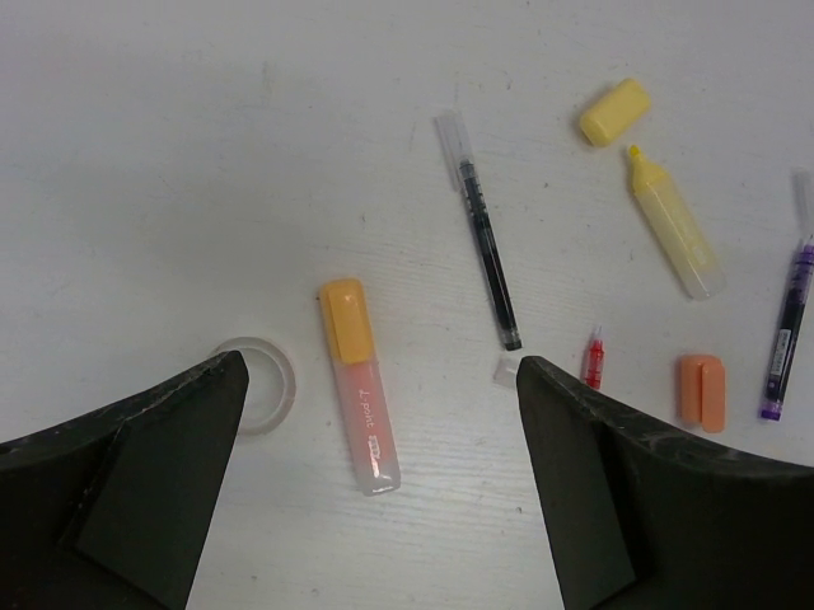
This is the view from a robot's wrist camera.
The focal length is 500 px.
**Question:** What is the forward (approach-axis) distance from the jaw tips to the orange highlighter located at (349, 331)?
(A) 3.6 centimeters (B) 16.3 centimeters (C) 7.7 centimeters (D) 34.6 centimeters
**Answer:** C

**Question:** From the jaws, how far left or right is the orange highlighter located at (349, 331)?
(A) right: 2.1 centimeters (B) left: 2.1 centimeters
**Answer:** B

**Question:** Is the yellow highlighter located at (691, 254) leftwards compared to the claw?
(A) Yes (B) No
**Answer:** B

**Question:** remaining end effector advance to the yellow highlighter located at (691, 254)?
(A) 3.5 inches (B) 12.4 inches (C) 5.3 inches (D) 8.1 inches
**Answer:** C

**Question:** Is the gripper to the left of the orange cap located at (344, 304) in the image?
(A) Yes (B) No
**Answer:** B

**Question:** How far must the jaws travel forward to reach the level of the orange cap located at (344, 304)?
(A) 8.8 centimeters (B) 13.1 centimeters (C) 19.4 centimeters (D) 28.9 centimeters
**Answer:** A

